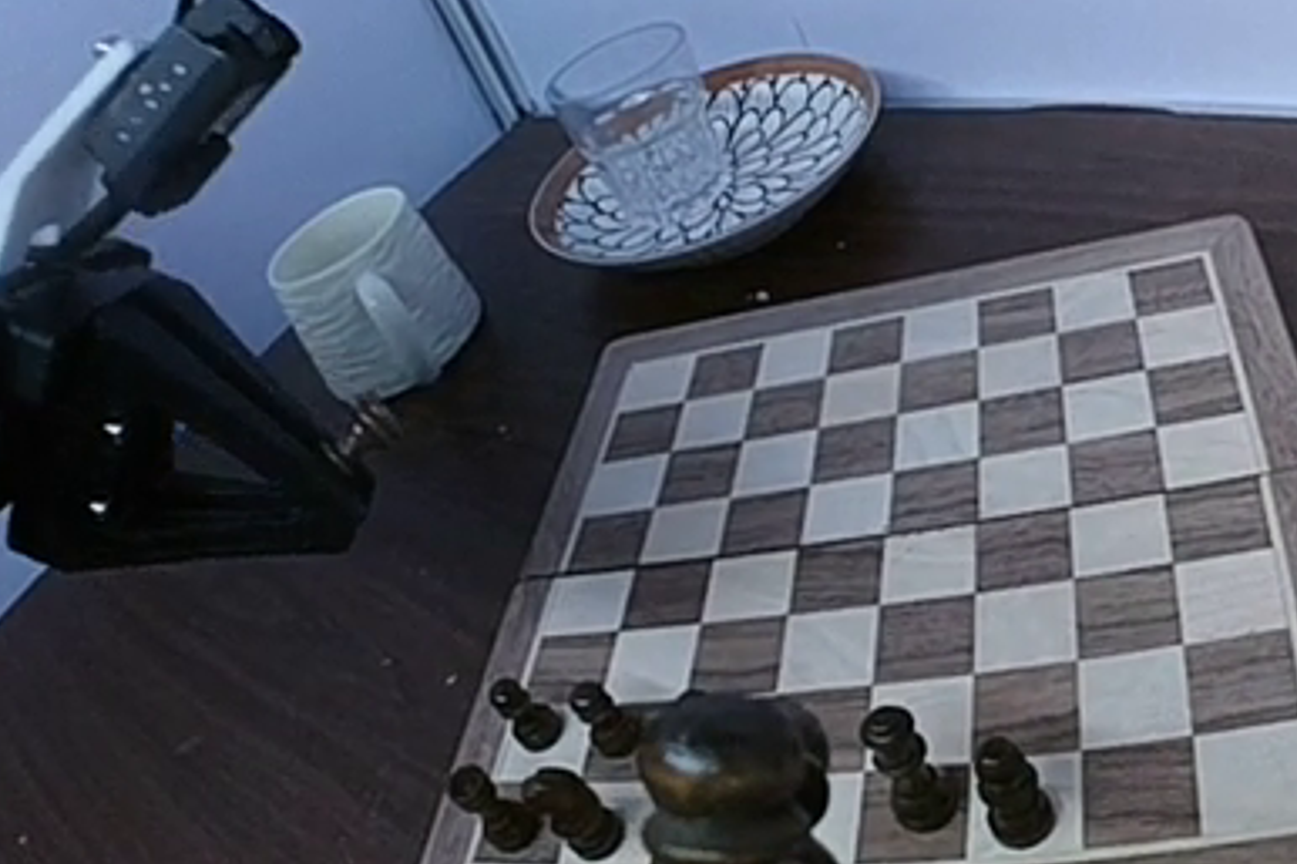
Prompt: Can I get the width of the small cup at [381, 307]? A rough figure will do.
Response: 92 mm.

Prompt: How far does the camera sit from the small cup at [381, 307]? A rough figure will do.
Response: 559 mm.

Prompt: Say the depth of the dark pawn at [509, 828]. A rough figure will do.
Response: 320 mm.

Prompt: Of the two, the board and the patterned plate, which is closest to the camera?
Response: The board.

